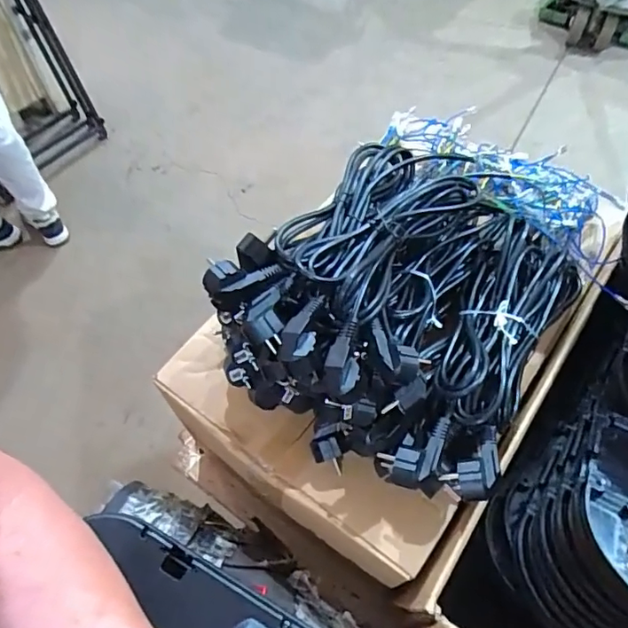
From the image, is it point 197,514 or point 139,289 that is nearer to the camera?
point 197,514

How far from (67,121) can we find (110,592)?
2.317m

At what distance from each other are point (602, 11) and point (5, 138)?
89.09 inches

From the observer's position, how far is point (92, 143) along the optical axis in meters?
2.239

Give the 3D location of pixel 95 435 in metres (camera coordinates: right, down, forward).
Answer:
(-0.640, 0.357, 1.521)

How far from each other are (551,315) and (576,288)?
0.048 m

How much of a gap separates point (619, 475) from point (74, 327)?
1705 mm

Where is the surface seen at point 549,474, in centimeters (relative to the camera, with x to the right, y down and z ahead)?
(23.0, 15.6, 50.5)

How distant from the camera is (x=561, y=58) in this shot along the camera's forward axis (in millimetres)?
2254

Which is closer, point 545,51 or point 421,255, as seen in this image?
point 421,255

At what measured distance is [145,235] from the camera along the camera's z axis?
195.8 centimetres

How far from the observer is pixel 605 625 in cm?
39.1

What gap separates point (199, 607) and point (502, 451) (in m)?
0.318

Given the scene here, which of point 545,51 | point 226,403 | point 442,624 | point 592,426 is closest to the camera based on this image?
point 442,624

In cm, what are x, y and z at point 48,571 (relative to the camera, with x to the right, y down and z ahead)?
(-19.0, 18.4, 37.1)

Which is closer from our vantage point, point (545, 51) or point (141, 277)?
point (141, 277)

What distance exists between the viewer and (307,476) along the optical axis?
0.526m

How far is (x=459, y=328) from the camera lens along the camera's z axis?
1.765 feet

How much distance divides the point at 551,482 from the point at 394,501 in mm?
148

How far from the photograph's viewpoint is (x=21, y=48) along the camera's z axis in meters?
2.064

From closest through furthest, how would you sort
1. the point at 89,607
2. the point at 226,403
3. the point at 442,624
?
the point at 89,607 → the point at 442,624 → the point at 226,403

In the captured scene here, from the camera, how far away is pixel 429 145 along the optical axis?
2.402ft

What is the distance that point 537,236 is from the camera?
2.077 ft
